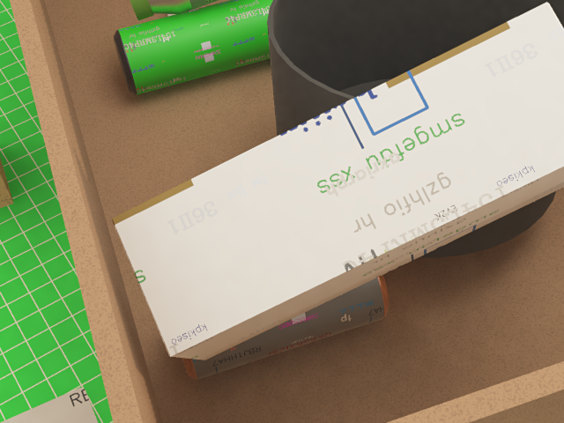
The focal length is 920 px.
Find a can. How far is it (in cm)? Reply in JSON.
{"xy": [193, 44], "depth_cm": 71.7}
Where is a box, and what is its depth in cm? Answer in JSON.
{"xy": [354, 190], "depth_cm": 42.8}
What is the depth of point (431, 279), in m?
0.630
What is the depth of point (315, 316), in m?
0.569
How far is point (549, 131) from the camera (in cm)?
41.8
